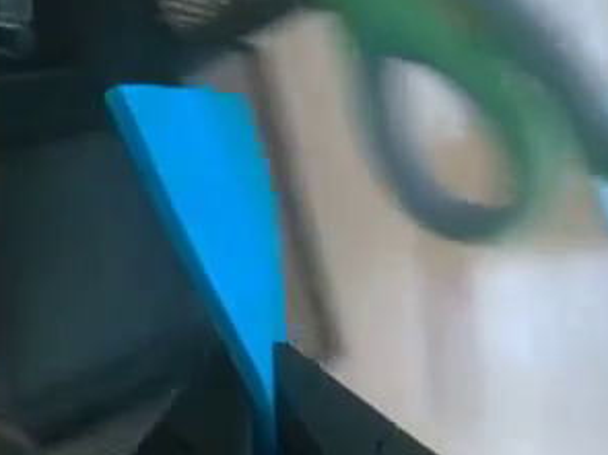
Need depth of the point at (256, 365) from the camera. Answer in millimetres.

Estimated at 89 mm.

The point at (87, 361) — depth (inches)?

8.2 in.

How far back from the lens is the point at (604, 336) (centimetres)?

The point at (604, 336) sits about 46.0 cm away.

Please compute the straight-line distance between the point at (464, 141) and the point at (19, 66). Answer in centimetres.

The distance is about 25.1 cm.

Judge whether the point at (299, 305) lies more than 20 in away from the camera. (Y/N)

N

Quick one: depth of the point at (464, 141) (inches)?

It's roughly 14.6 in from the lens.

